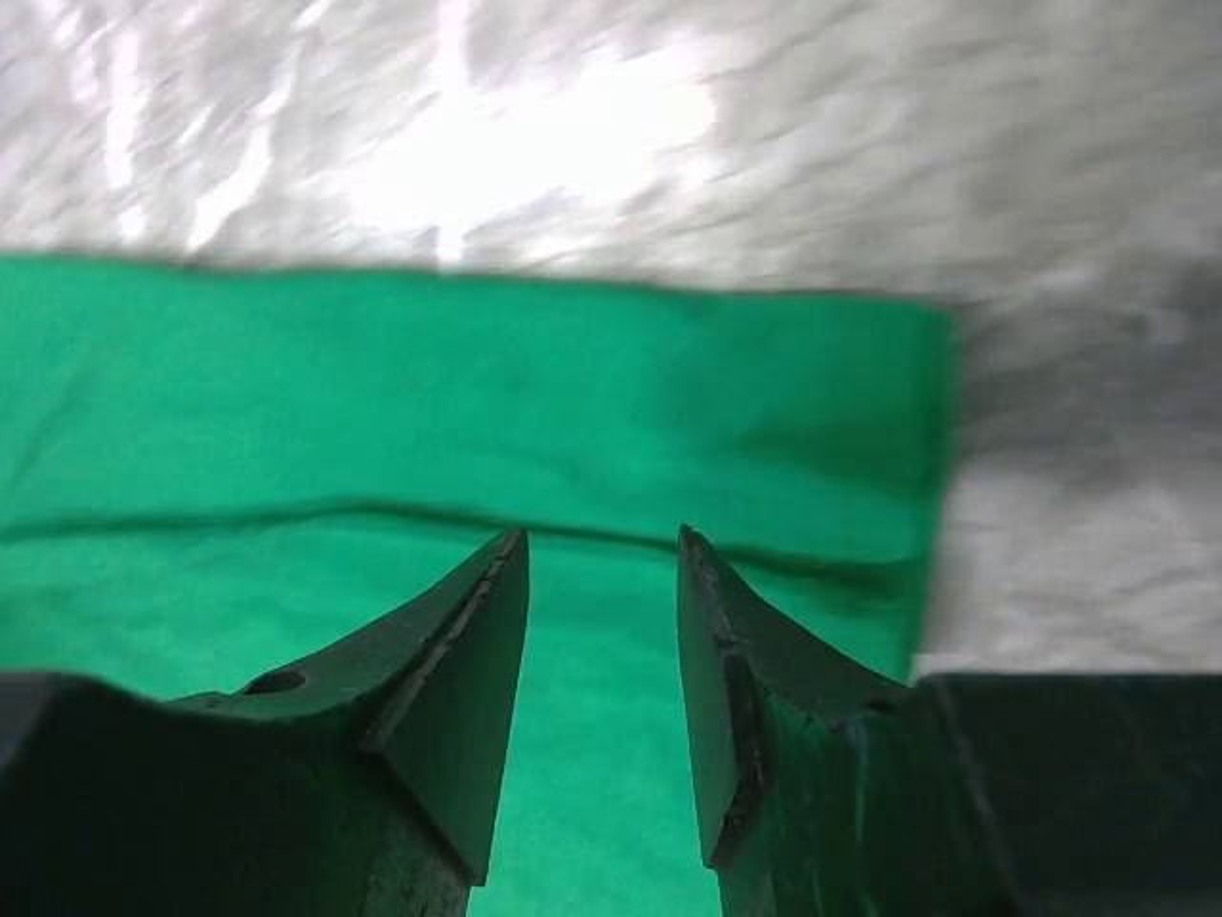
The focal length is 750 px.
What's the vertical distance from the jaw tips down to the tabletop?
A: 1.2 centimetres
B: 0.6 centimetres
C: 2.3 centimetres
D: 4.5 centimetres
D

